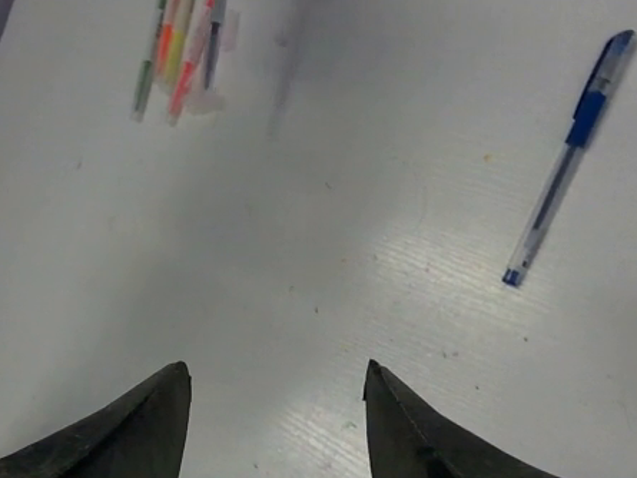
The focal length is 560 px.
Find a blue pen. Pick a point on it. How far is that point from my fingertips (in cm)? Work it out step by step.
Where the fingertips would meet: pixel (274, 378), depth ≈ 14.9 cm
Blue pen: pixel (569, 161), depth ≈ 31.3 cm
Ahead = object depth - fingertip depth = 31.3 - 14.9 = 16.4 cm
Right of the fingertips ≈ 15.9 cm
Down from the fingertips ≈ -10.1 cm
Straight-line distance = sqrt(ahead^2 + right^2 + down^2) = sqrt(16.4^2 + 15.9^2 + (-10.1)^2) = 25.0 cm
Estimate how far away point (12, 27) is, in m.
0.64
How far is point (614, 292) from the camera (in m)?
0.29
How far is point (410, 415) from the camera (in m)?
0.10
